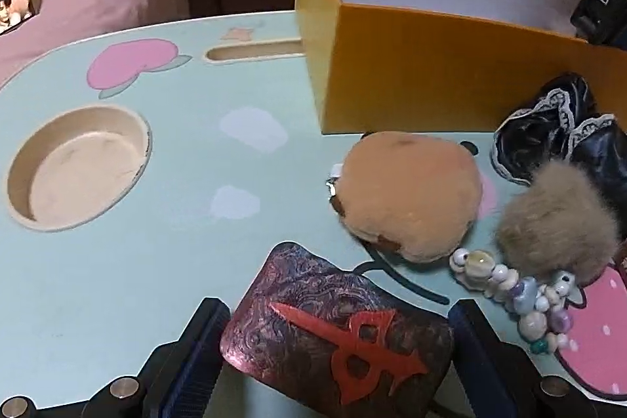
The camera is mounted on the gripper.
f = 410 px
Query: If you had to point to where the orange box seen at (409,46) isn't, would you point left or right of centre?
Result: left
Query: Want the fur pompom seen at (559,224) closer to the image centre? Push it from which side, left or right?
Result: right
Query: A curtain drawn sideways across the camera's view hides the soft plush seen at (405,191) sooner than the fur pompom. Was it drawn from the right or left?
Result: left
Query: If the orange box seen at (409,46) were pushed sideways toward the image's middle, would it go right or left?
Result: left
